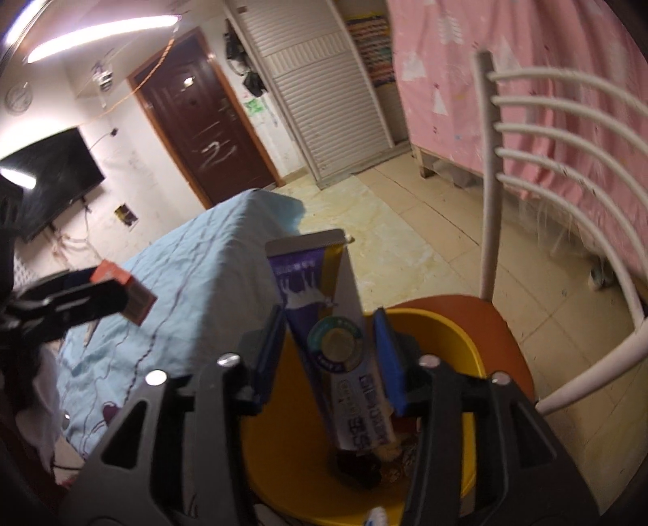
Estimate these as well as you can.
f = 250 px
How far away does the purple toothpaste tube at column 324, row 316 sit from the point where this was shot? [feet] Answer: 0.3
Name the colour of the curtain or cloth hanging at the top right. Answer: Pink with white shapes
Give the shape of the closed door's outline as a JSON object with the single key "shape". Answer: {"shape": "rectangular"}
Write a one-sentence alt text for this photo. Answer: A black gripper holds a purple and white box above a yellow container in a room with a tiled floor, a chair and a dark door.
